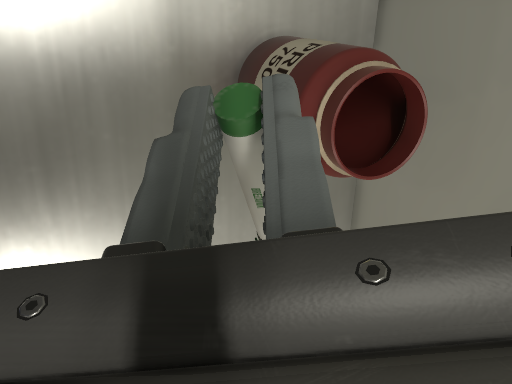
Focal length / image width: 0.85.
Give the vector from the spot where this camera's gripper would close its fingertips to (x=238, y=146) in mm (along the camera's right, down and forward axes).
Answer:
(-1, 14, -1)

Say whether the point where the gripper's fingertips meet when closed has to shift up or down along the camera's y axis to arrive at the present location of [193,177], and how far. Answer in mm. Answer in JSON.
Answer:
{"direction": "down", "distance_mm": 26}

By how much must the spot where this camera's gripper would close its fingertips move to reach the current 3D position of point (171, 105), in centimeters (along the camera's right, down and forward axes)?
(-7.3, -5.1, 25.4)

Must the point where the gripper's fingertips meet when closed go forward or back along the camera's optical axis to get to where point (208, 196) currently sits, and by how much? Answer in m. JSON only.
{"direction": "back", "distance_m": 0.031}

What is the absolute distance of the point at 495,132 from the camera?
0.332 m

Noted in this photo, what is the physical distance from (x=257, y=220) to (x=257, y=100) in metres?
0.067

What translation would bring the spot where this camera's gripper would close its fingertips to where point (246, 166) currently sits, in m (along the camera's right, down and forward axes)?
(0.001, 0.020, 0.009)

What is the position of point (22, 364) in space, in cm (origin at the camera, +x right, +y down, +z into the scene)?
(-3.1, 2.3, 5.8)

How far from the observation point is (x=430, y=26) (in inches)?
15.04

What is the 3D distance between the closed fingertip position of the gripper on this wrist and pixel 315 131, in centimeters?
4.5

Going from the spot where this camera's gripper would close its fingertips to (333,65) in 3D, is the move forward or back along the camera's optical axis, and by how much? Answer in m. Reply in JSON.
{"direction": "forward", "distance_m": 0.141}

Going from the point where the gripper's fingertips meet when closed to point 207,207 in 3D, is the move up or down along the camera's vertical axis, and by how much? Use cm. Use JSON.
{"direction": "down", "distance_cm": 3.4}

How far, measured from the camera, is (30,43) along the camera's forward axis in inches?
13.64

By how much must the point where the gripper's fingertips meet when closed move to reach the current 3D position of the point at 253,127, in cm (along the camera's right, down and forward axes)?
(0.4, 0.8, -0.8)

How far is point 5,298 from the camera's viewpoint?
6.8cm

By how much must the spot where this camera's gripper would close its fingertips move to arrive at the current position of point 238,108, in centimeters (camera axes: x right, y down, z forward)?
(-0.1, 0.2, -0.9)

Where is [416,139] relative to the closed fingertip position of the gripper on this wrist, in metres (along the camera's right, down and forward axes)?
(0.118, -0.008, 0.158)

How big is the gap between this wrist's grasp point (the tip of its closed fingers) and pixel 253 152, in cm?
1.6
